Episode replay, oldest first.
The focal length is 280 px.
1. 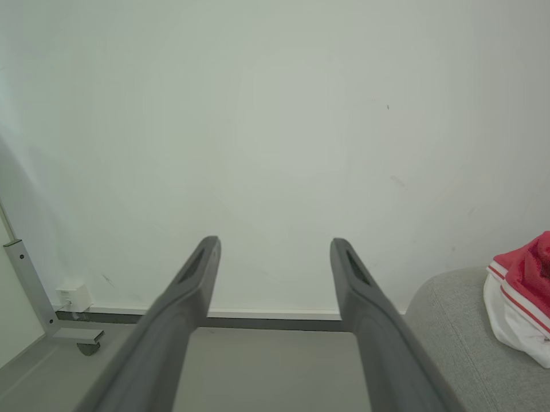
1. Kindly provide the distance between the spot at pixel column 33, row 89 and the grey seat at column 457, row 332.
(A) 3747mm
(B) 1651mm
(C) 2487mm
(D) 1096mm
D
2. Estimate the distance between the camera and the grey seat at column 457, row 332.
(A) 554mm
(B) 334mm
B
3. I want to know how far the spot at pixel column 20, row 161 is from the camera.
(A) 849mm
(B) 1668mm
A
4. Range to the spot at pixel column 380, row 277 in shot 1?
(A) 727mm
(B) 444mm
A
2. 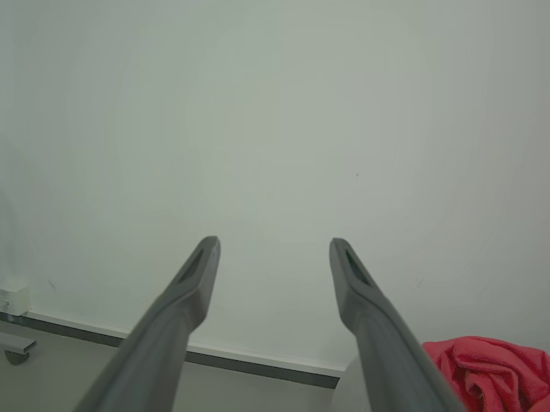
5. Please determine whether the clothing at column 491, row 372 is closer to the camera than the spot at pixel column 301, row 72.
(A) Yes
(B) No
A
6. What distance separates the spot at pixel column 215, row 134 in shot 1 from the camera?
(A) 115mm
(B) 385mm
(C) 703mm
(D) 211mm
C
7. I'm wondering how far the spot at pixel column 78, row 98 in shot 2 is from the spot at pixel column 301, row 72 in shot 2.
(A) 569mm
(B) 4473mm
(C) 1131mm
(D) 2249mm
A
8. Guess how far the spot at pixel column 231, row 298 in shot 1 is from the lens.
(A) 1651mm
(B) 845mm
B
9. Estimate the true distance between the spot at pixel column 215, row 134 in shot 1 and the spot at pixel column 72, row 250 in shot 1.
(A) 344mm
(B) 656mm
B
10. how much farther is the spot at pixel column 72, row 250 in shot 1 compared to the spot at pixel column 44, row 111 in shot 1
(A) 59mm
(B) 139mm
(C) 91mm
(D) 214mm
B
